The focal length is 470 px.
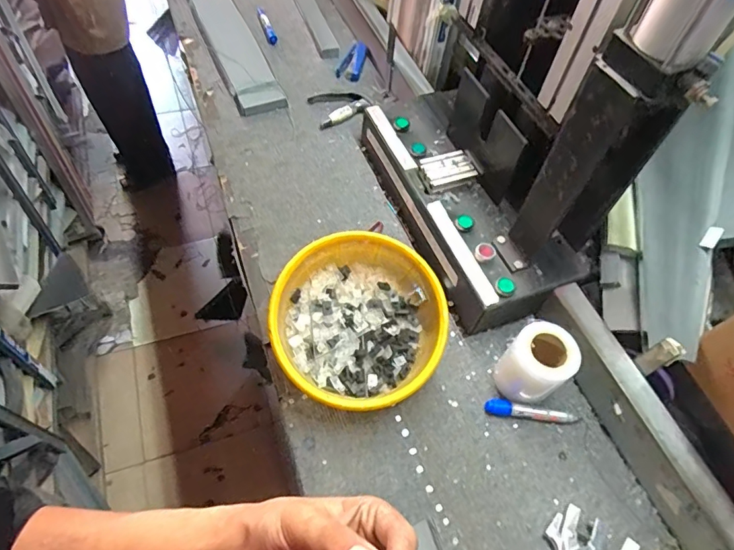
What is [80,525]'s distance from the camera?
1.144ft

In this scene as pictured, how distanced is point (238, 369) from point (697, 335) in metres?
1.34

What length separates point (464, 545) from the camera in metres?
0.57

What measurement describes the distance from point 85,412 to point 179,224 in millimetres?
923

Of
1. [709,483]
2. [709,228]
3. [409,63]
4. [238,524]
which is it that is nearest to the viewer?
[238,524]

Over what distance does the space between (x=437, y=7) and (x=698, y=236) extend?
0.55 metres

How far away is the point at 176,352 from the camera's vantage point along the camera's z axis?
1.64m

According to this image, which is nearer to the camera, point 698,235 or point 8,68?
point 698,235

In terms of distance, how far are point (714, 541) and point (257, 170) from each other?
2.758ft

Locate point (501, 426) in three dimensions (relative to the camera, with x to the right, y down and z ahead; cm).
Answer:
(18.2, 20.7, 65.4)

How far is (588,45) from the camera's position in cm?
54.1

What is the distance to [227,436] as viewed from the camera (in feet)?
4.84

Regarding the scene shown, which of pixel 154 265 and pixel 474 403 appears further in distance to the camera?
pixel 154 265

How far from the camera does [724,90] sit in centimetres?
65.4

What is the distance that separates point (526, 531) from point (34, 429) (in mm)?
875

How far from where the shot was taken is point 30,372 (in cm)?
98.2

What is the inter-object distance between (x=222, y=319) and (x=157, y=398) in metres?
0.34

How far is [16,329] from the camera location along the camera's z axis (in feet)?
3.19

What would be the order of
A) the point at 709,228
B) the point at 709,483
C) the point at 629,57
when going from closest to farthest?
the point at 629,57 < the point at 709,483 < the point at 709,228

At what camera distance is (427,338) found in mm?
670

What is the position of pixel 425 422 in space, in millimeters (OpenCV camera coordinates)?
(79, 201, 648)

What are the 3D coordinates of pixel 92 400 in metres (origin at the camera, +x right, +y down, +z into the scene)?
(-0.780, 0.357, 1.312)

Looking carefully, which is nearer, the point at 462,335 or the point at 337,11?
the point at 462,335
